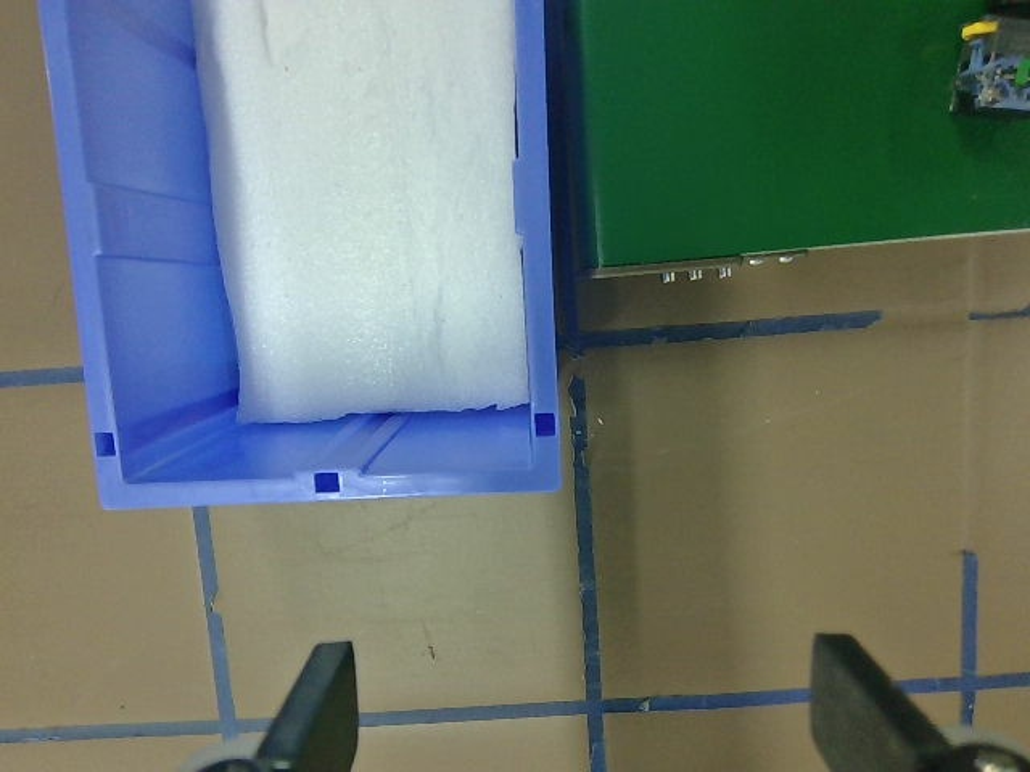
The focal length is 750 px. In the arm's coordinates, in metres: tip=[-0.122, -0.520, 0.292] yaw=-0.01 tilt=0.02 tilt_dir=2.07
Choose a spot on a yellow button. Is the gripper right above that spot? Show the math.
Yellow button: at (979, 29)
Spot straight below the gripper: (553, 483)
Offset right in the picture ~ 0.207 m
Offset up in the picture ~ 0.203 m
Picture right, in the arm's axes = (cos(yaw), sin(yaw)) = (cos(-0.01), sin(-0.01)) = (1.000, -0.010)
Picture up, in the arm's axes = (-sin(yaw), cos(yaw)) = (0.010, 1.000)
Move = offset right * picture right + offset up * picture up = 0.207 * (1.000, -0.010) + 0.203 * (0.010, 1.000) = (0.209, 0.201) m
Goal = tip + move = (-0.122, -0.520) + (0.209, 0.201) = (0.087, -0.319) m
Distance to move = sqrt(0.209**2 + 0.201**2) = 0.290 m
Lined up (within 0.02 m)? 0.290 >= 0.02, so no
